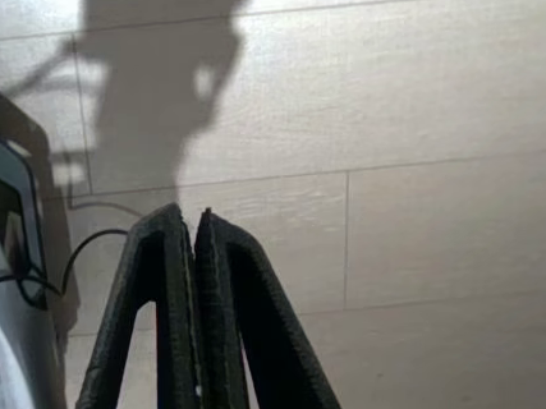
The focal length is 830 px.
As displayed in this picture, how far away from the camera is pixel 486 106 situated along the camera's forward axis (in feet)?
3.541

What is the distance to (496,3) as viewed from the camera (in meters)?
1.033

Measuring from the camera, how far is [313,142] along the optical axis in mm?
1060

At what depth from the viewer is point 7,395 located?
819mm

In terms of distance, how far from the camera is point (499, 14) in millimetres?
1039

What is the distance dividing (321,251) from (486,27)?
1.095ft

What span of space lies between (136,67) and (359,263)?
1.305 feet

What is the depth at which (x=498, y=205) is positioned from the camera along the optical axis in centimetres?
113.2

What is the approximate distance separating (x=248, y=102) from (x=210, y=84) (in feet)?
0.173

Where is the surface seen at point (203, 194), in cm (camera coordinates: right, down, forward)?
(-9.4, -1.2, 106.1)

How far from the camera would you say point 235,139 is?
104.2 cm

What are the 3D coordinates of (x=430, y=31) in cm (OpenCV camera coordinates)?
(17.6, -20.1, 103.3)

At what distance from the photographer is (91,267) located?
1.073 metres

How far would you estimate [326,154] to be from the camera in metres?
1.068

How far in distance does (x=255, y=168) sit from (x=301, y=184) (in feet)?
0.210

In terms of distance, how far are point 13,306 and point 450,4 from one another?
61.3cm

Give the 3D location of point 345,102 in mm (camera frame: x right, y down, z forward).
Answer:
(81, -122, 1049)
